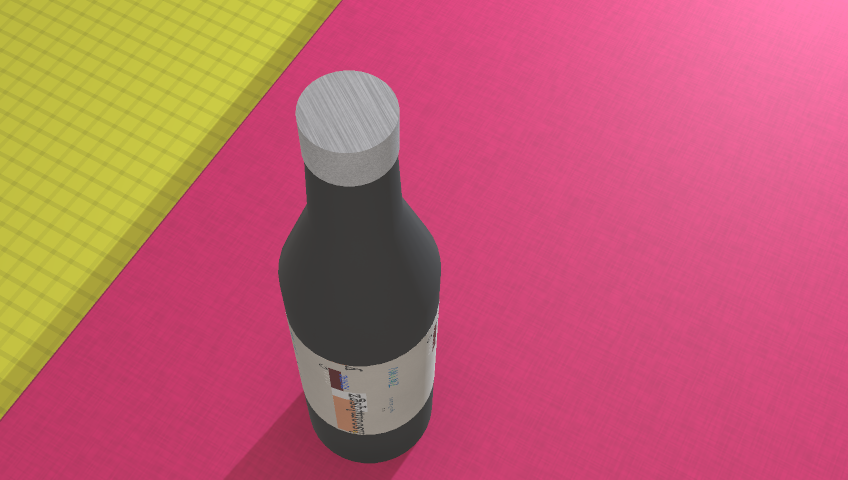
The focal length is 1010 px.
Question: i need the depth for the bottle at (360, 275)
(1) 34 centimetres (2) 16 centimetres (3) 70 centimetres
Answer: (1) 34 centimetres

Question: quick q: the spot at (334, 324) under 73 centimetres from the cam?
(1) Yes (2) No
Answer: (1) Yes

Question: Work out how far the spot at (381, 393) is from the camera's viewpoint.
(1) 88 centimetres (2) 40 centimetres
Answer: (2) 40 centimetres

Question: please estimate depth for the spot at (393, 433)
(1) 30 centimetres (2) 45 centimetres (3) 67 centimetres
Answer: (2) 45 centimetres

Question: Give me the depth of the spot at (399, 398).
(1) 186 centimetres (2) 394 centimetres (3) 88 centimetres (4) 41 centimetres
Answer: (4) 41 centimetres

Question: The spot at (315, 217) or the spot at (166, 347), which one's closer?
(1) the spot at (315, 217) (2) the spot at (166, 347)
Answer: (1) the spot at (315, 217)

Question: Determine whether the spot at (790, 370) is positioned at a distance of less than 100 centimetres from the camera.
(1) Yes (2) No
Answer: (1) Yes

